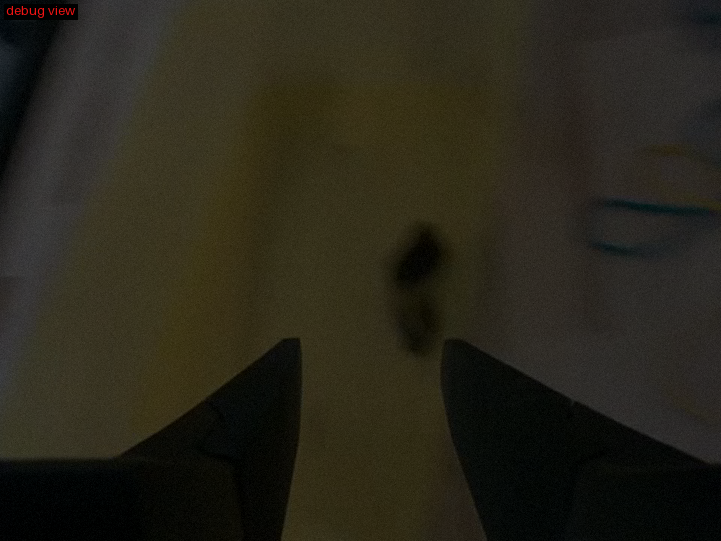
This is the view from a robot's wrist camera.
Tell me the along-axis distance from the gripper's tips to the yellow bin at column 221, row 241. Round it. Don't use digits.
Eighteen centimetres.
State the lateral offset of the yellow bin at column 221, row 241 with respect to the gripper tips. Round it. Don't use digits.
Left seven centimetres.
